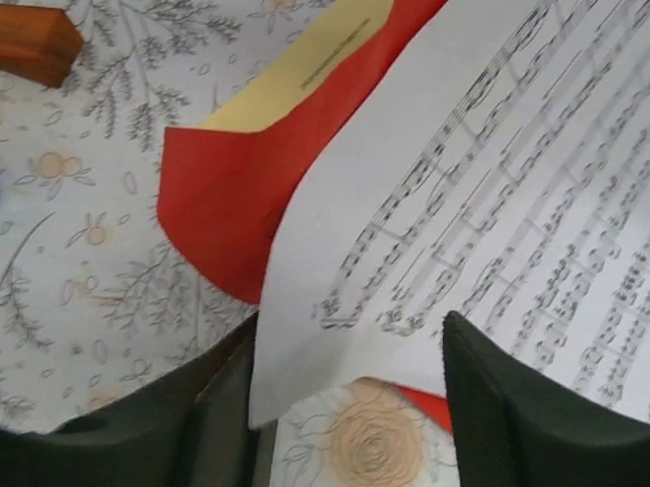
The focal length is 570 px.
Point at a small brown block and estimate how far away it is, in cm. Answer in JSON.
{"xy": [24, 39], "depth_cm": 25.9}
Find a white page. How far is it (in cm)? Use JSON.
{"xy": [637, 147], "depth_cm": 28.7}
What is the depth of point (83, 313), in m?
0.256
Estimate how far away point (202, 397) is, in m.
0.086
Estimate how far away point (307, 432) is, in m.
0.253
